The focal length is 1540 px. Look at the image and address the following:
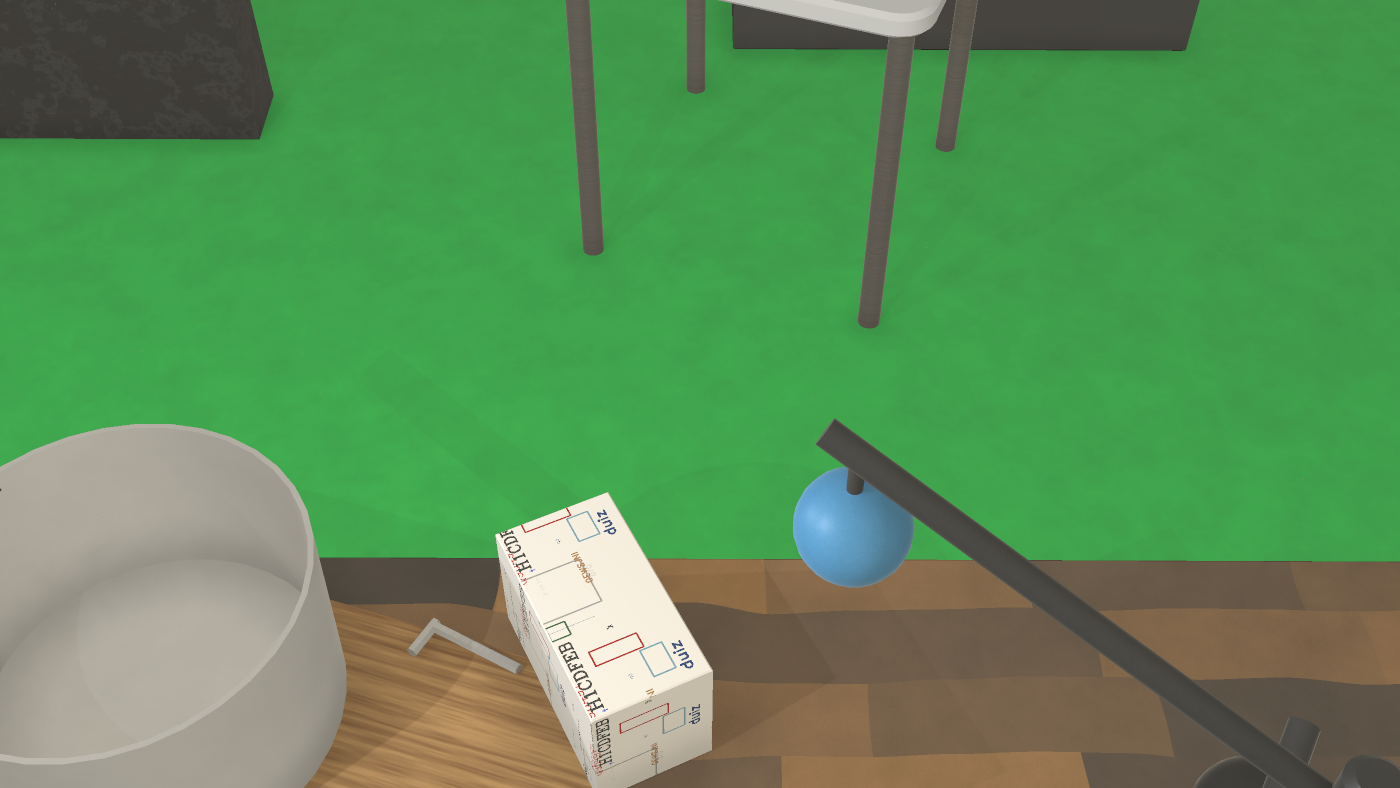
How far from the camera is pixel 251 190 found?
211.9 centimetres

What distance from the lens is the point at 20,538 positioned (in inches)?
32.17

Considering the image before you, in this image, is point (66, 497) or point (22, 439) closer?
point (66, 497)

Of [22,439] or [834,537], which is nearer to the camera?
[834,537]

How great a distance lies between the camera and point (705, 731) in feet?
2.591

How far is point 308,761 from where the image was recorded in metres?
0.786

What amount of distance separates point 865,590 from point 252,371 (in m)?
1.204

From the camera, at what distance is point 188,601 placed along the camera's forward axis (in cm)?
86.6

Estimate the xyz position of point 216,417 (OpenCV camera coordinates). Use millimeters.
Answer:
(-577, 28, 1834)

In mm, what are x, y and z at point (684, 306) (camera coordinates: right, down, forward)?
(-20, -112, 1966)

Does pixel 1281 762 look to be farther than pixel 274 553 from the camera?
No

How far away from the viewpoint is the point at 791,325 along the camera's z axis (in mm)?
1943

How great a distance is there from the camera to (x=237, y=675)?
83.3 cm

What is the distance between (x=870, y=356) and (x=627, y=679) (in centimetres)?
120.0

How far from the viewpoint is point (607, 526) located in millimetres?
810

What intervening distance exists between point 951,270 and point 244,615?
1323mm

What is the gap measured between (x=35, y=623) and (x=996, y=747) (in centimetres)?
53.0
